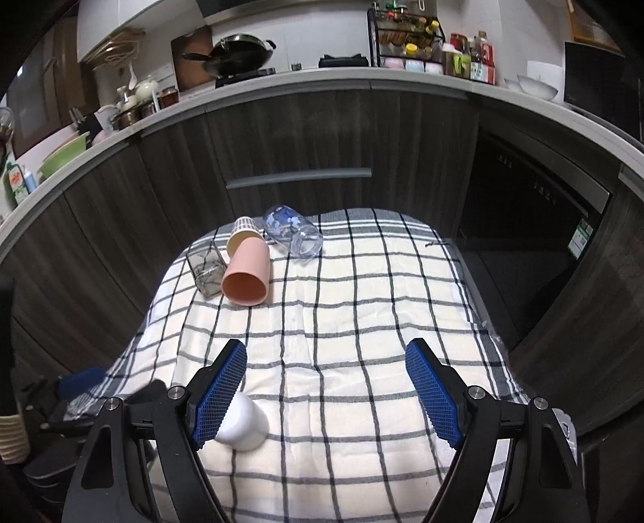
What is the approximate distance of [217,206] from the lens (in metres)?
1.000

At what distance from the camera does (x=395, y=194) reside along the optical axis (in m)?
0.937

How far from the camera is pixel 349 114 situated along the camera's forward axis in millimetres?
719

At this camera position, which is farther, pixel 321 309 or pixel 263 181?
pixel 263 181

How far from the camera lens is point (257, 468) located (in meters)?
0.211

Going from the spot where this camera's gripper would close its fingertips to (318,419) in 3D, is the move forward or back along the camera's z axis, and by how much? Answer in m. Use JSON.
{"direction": "forward", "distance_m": 0.127}

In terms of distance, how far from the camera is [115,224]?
0.691m

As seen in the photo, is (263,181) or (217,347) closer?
(217,347)

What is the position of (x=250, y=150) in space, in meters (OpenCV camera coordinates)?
(-0.281, -0.475, 0.819)

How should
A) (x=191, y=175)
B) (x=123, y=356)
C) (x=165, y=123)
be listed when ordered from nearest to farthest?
(x=123, y=356)
(x=165, y=123)
(x=191, y=175)

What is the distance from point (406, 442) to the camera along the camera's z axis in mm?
223

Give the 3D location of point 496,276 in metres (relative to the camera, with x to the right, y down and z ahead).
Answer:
(0.591, 0.001, 0.710)

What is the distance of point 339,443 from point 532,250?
26.27 inches

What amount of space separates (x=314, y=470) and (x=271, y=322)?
220 mm

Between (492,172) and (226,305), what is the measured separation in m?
0.865

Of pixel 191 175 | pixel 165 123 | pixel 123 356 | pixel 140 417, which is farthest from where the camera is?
pixel 191 175

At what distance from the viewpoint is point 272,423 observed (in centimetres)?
25.4

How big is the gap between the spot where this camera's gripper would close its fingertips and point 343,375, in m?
0.190

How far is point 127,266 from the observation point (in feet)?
2.551

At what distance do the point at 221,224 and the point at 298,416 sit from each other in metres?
1.012

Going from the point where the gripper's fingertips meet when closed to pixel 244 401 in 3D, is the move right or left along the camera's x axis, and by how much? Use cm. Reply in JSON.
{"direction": "left", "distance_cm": 8.5}

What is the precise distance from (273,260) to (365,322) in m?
0.216

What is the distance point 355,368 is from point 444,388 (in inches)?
9.43

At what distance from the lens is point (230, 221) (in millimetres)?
1057

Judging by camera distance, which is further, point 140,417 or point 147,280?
point 147,280

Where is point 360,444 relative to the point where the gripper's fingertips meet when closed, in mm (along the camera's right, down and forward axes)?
(37, 151, 101)

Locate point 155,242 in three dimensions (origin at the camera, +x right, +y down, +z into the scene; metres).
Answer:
(-0.799, -0.160, 0.956)
